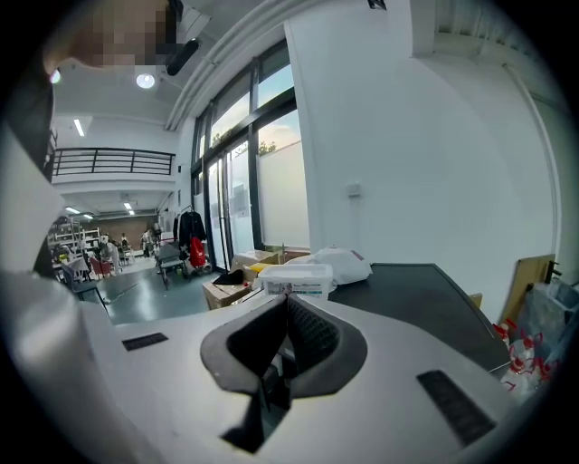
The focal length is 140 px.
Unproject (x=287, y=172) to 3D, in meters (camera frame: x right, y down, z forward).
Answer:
(-0.013, -0.665, 1.582)

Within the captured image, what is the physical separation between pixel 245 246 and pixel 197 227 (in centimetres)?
140.4

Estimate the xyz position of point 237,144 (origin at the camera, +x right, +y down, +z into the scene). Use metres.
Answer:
(-0.890, -1.460, 2.106)

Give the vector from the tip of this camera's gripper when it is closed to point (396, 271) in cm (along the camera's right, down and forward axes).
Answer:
(40.0, 10.5, 30.1)

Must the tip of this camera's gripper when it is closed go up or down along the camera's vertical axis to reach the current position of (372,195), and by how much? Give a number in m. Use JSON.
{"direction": "up", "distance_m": 0.278}

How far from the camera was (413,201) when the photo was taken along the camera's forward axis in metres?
0.693

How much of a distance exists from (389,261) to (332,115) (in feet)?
3.950

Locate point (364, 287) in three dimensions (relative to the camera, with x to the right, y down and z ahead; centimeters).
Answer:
(22.4, 17.7, 35.5)

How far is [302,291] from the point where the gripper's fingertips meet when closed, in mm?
184

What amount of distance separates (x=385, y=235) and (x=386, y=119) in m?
0.829

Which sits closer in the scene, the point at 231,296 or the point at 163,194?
the point at 231,296

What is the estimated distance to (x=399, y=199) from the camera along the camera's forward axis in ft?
2.453

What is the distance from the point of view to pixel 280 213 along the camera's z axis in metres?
1.690

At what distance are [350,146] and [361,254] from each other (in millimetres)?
803

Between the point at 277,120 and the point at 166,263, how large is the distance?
3.056 m

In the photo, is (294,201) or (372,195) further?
(294,201)

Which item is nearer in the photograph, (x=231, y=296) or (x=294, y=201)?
(x=231, y=296)

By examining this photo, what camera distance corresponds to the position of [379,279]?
38.1 cm

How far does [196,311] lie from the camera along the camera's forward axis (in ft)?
4.643

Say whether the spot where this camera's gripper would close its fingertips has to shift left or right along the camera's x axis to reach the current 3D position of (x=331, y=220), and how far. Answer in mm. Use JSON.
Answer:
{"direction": "right", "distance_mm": 343}

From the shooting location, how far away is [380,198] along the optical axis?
0.819 m

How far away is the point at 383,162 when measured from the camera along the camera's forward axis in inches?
30.29

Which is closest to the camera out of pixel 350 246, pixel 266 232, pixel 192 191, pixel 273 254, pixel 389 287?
pixel 389 287

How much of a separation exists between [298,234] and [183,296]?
206.8 centimetres

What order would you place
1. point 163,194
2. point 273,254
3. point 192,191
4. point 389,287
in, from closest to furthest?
point 389,287 < point 273,254 < point 192,191 < point 163,194

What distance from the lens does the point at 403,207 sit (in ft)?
2.426

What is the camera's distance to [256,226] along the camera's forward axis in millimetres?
1902
